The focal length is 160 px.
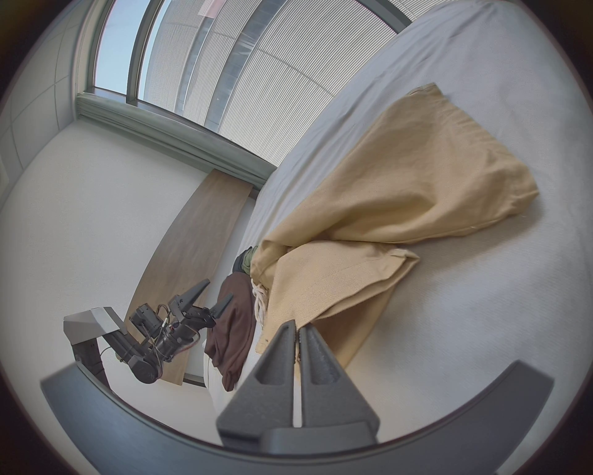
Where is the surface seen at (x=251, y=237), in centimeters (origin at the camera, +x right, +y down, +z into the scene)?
(-22.2, 0.0, 78.8)

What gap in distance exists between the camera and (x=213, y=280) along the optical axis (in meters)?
0.895

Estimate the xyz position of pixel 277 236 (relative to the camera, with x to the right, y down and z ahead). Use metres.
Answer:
(-0.019, -0.001, 0.167)

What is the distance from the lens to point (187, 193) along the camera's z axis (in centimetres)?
109.7

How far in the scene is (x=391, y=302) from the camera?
0.122 m

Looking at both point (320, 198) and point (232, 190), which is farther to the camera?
point (232, 190)

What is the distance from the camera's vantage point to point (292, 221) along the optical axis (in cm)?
15.6

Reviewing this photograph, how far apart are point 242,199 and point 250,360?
1.169 meters

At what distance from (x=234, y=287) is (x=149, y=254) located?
765 millimetres

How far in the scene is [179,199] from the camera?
1035 millimetres

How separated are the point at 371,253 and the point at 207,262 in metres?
1.003

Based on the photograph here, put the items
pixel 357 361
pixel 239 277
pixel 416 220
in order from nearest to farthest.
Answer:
pixel 416 220, pixel 357 361, pixel 239 277

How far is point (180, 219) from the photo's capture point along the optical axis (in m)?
0.928

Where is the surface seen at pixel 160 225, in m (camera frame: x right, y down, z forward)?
(-0.907, -0.084, 0.878)

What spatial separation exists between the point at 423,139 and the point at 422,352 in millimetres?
197

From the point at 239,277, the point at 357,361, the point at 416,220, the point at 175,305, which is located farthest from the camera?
the point at 239,277

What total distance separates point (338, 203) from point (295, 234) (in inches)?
2.03

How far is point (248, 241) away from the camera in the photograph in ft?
2.625

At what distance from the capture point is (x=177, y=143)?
39.19 inches

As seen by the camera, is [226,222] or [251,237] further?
[226,222]

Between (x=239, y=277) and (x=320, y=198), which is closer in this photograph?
(x=320, y=198)

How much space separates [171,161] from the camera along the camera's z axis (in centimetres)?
111.8

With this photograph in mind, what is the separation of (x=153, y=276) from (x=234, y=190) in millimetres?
876
